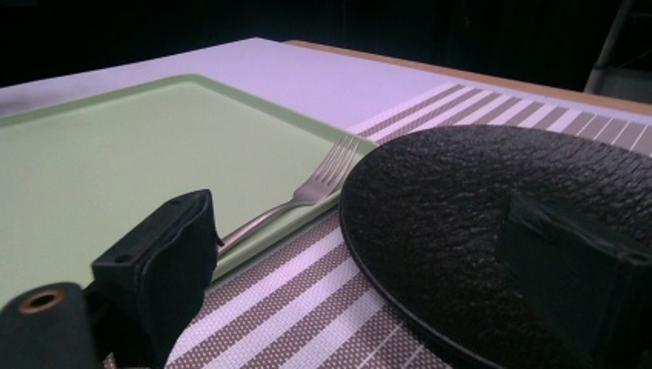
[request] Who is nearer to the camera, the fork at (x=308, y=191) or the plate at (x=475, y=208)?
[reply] plate
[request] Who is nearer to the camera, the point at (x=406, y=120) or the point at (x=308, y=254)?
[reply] point at (x=308, y=254)
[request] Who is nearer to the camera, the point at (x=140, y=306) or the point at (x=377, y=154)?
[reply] point at (x=140, y=306)
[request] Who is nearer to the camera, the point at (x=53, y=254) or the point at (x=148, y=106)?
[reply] point at (x=53, y=254)
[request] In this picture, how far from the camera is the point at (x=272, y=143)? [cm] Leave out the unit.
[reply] 30.3
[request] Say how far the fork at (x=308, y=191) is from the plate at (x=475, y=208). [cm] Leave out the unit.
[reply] 11.0
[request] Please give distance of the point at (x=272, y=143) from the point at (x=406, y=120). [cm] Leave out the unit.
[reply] 13.6
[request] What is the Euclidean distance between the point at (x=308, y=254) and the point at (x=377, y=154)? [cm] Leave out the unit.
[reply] 9.0
